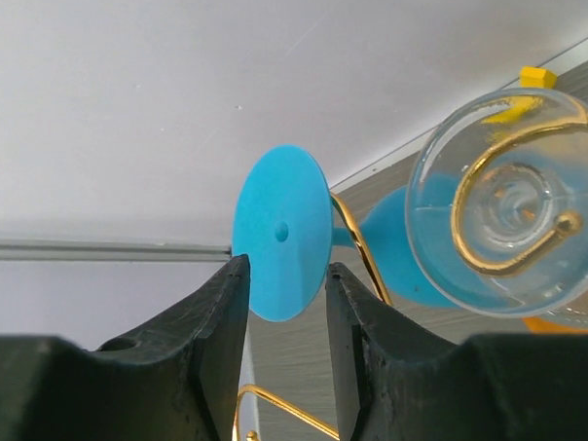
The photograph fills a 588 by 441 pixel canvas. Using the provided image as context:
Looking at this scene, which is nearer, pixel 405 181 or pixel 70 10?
pixel 70 10

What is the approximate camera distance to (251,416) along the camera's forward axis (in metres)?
0.794

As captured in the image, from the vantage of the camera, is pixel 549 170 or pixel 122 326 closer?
pixel 549 170

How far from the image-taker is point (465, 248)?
11.3 cm

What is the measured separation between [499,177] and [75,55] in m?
0.343

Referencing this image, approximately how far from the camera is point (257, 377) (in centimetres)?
78.7

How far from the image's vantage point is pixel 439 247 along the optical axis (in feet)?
0.386

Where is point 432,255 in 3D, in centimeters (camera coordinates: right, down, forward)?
(3.9, 1.0, 11.8)

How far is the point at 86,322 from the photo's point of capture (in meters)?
0.734

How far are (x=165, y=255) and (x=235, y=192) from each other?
288 mm

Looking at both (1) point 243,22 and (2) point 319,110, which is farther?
(2) point 319,110

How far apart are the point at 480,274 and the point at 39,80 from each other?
0.384 meters

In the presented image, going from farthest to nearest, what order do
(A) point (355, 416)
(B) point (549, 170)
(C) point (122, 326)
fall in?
1. (C) point (122, 326)
2. (B) point (549, 170)
3. (A) point (355, 416)

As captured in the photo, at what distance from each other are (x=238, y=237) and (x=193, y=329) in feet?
0.407

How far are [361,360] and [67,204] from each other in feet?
2.043

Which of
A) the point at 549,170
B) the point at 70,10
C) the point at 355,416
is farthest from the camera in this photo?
the point at 70,10

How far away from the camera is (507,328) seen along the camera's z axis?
1.416ft

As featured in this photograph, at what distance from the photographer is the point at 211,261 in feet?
3.021

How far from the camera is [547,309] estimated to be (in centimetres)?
9.4

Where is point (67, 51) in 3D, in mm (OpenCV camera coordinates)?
(-178, -133, 328)

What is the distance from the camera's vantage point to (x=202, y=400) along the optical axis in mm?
73

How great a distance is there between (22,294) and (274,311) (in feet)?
2.242

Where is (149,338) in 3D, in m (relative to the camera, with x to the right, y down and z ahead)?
(-0.027, 0.022, 0.078)
